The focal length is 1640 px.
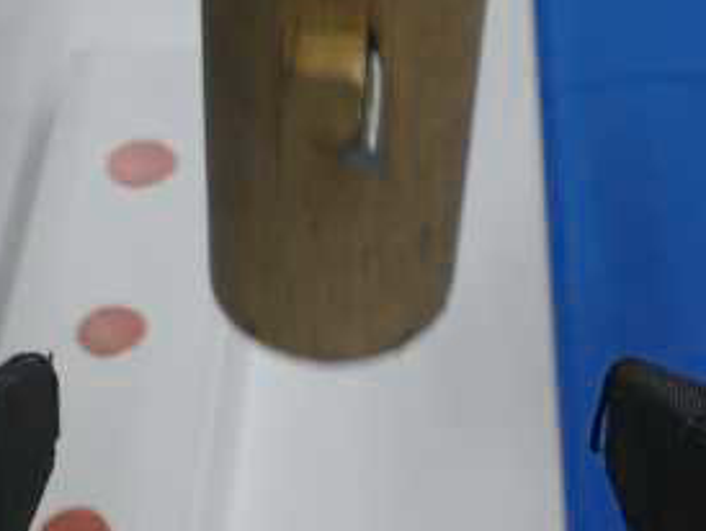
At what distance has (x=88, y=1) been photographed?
0.533m

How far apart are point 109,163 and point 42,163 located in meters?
0.039

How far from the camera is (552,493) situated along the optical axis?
0.389 metres

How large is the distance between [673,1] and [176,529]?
0.253m

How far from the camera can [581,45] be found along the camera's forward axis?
507 mm

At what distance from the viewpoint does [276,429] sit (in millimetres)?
407

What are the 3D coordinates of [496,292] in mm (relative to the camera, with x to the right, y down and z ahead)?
(38, 7, 435)

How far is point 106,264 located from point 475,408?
102 mm

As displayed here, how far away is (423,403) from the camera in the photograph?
0.410 meters

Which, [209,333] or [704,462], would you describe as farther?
[209,333]

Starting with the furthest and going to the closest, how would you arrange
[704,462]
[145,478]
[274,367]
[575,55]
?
[575,55] > [274,367] > [145,478] > [704,462]

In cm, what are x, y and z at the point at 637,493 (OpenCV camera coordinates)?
(2.7, 2.1, 15.4)

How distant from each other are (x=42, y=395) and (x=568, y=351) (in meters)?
0.273

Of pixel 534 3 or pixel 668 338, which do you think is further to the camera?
pixel 534 3

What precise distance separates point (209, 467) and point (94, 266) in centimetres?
7.2

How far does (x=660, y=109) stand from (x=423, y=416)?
135 mm

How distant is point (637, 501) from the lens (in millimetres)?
154

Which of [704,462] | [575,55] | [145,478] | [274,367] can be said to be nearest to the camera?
[704,462]

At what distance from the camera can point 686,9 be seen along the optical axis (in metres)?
0.517

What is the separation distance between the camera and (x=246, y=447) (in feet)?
1.324

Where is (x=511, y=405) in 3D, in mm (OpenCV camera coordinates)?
(39, 35, 408)

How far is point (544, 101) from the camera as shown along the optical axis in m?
0.491

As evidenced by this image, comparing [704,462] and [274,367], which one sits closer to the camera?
[704,462]
